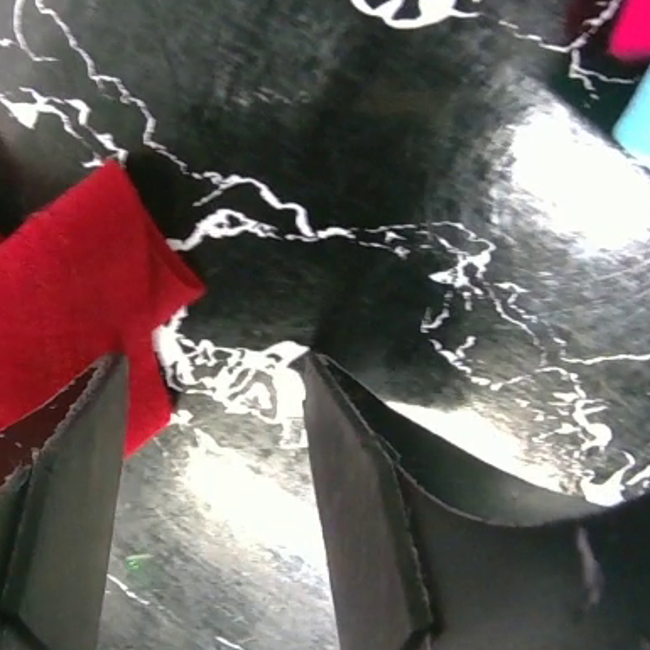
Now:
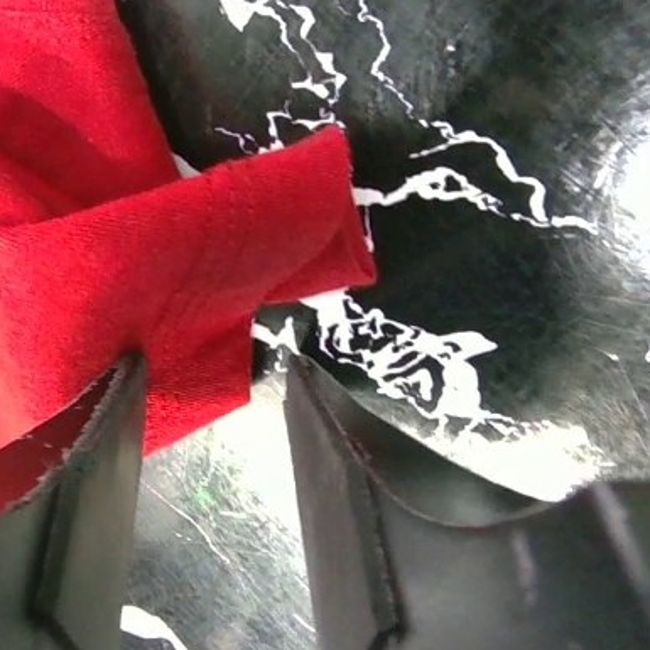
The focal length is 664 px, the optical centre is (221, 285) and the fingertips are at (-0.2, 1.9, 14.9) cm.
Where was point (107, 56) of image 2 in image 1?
out of view
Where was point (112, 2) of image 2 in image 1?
out of view
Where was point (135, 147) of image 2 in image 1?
out of view
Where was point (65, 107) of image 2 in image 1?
out of view
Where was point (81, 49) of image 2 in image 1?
out of view
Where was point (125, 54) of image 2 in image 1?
out of view
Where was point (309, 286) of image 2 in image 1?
[149, 312]
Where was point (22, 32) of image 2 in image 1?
out of view
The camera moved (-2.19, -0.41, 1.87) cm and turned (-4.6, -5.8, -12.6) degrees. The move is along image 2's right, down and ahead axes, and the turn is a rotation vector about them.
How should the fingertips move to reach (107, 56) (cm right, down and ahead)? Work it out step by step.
Match in image 1: out of view, so can't triangulate
Depth ≈ 13.2 cm
Right of the camera = (x − centre x) × depth / focal length = (107 − 221) × 13.2 / 664 = -2.3 cm
Down from the camera = (y − centre y) × depth / focal length = (56 − 285) × 13.2 / 664 = -4.6 cm
Offset = (right, down, depth) − fingertips = (-2.3, -4.6, 13.2) − (-0.2, 1.9, 14.9) = (-2.1, -6.5, -1.7) cm
If I closed now, would that point be between the fingertips? no
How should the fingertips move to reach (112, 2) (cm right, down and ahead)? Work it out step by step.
Match in image 1: out of view, so can't triangulate
Depth ≈ 13.4 cm
Right of the camera = (x − centre x) × depth / focal length = (112 − 221) × 13.4 / 664 = -2.2 cm
Down from the camera = (y − centre y) × depth / focal length = (2 − 285) × 13.4 / 664 = -5.7 cm
Offset = (right, down, depth) − fingertips = (-2.2, -5.7, 13.4) − (-0.2, 1.9, 14.9) = (-2.0, -7.6, -1.5) cm
If I closed now, would that point be between the fingertips? no
